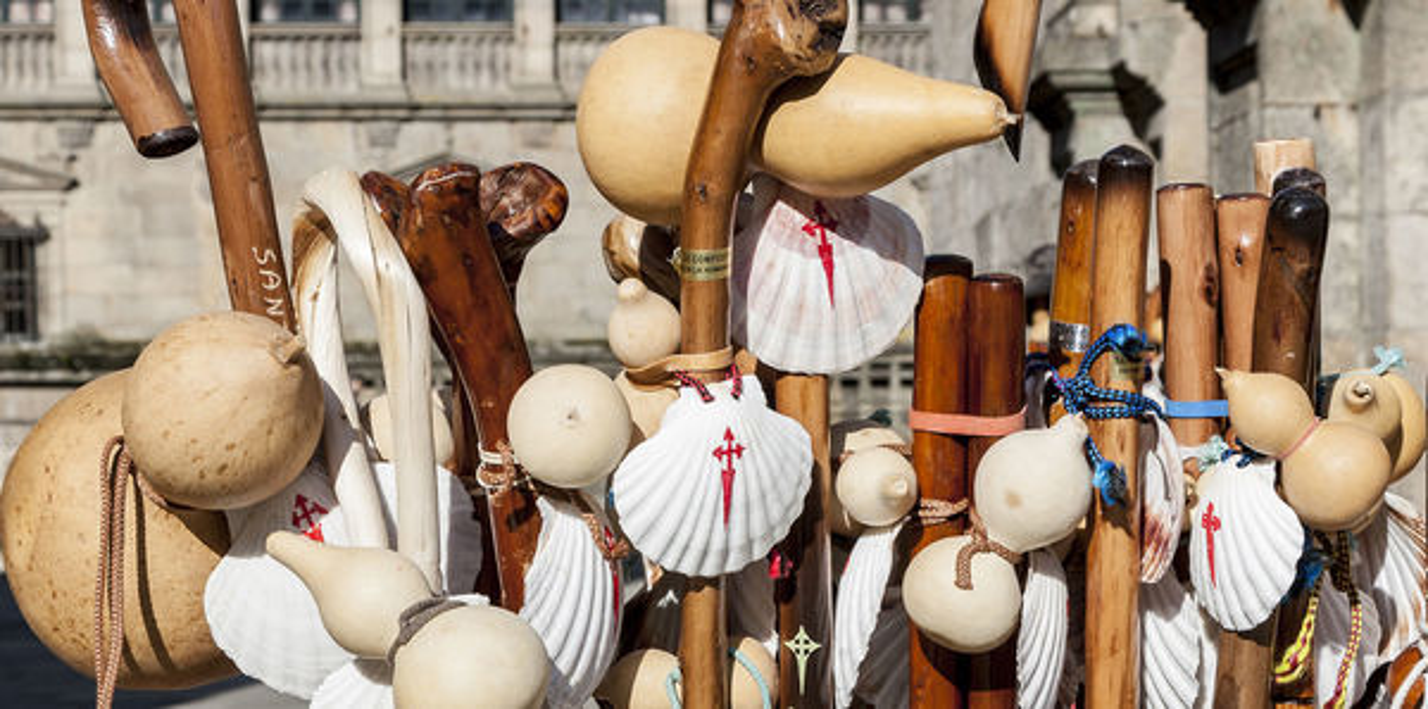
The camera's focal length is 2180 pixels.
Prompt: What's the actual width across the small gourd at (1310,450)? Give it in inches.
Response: The width of the small gourd at (1310,450) is 2.1 inches.

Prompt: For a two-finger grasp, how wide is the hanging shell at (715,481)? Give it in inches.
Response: The width of the hanging shell at (715,481) is 4.3 inches.

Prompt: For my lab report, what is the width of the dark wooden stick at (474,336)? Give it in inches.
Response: The real-world width of the dark wooden stick at (474,336) is close to 1.6 inches.

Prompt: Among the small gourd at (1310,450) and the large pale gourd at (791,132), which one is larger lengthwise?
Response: Judging true size, the larger of the small gourd at (1310,450) and the large pale gourd at (791,132) is the large pale gourd.

